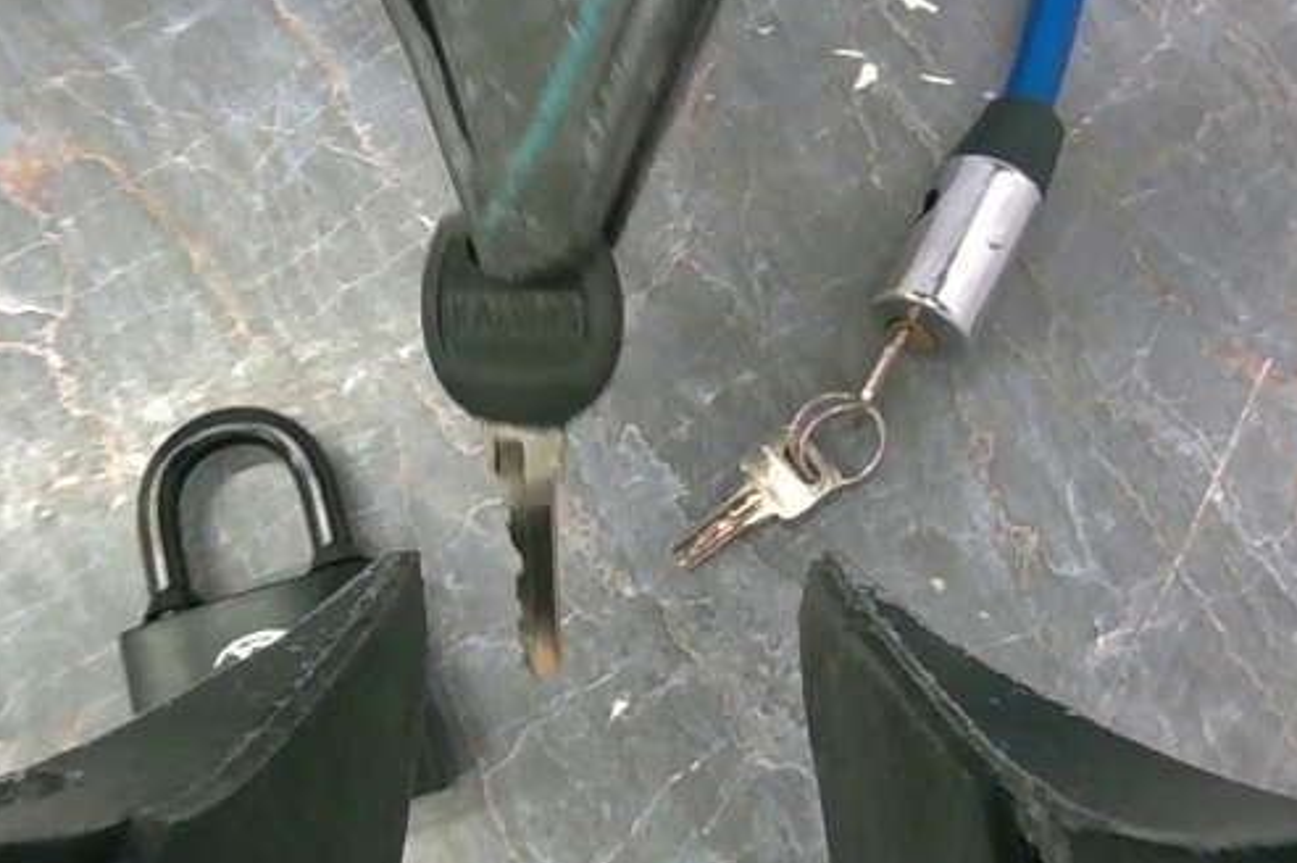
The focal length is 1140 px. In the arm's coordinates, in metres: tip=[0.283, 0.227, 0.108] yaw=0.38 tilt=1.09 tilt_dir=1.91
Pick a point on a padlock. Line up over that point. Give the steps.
Padlock: pixel (193, 638)
Where the gripper would land: (582, 615)
Gap right in the image ≈ -0.076 m
Gap up in the image ≈ -0.006 m
Image right, in the arm's axes = (cos(yaw), sin(yaw)) = (cos(0.38), sin(0.38)) = (0.929, 0.371)
Image up, in the arm's axes = (-sin(yaw), cos(yaw)) = (-0.371, 0.929)
Move = gap right × image right + gap up × image up = -0.076 × (0.929, 0.371) + (-0.006) × (-0.371, 0.929) = (-0.068, -0.034) m
Target = tip + move = (0.283, 0.227) + (-0.068, -0.034) = (0.215, 0.193) m
Distance to move = √((-0.068)² + (-0.034)²) = 0.076 m
Lined up before moving (within 0.02 m)? 0.076 ≥ 0.02, so no
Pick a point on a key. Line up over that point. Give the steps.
Key: pixel (782, 488)
Where the gripper would land: (582, 615)
Gap right in the image ≈ 0.043 m
Gap up in the image ≈ 0.028 m
Image right, in the arm's axes = (cos(yaw), sin(yaw)) = (cos(0.38), sin(0.38)) = (0.929, 0.371)
Image up, in the arm's axes = (-sin(yaw), cos(yaw)) = (-0.371, 0.929)
Move = gap right × image right + gap up × image up = 0.043 × (0.929, 0.371) + 0.028 × (-0.371, 0.929) = (0.030, 0.042) m
Target = tip + move = (0.283, 0.227) + (0.030, 0.042) = (0.313, 0.269) m
Distance to move = √(0.030² + 0.042²) = 0.052 m
Lined up before moving (within 0.02 m)? 0.052 ≥ 0.02, so no
